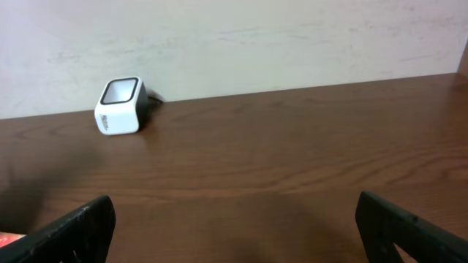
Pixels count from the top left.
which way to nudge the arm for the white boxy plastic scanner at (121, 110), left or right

Looks like left.

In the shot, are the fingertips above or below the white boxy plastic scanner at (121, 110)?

In the shot, the fingertips are below the white boxy plastic scanner at (121, 110).

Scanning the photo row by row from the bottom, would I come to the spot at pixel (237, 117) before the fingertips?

No.

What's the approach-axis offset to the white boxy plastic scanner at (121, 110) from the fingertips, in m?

Around 0.366 m to go.

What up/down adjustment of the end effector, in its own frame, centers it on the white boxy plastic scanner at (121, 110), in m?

You'd move 0.086 m down.

